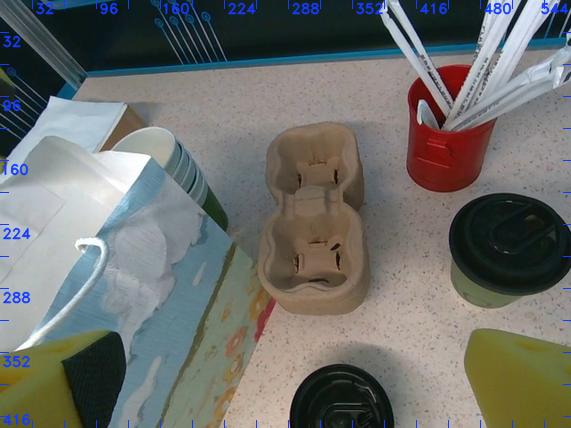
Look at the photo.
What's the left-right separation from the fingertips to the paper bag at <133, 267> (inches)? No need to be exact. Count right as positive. -4
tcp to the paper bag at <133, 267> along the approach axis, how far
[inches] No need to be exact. 4
